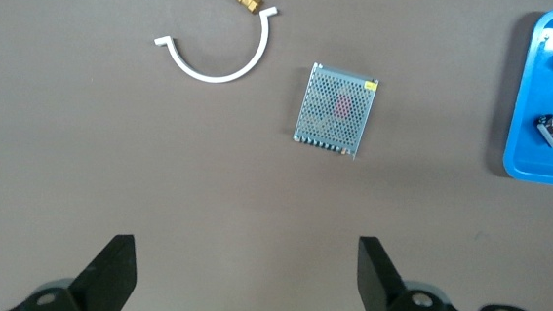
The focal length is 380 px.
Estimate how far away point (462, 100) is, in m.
0.60
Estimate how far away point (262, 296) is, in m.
0.68
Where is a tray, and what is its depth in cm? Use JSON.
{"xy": [547, 91], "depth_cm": 58.9}
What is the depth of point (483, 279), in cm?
64.9
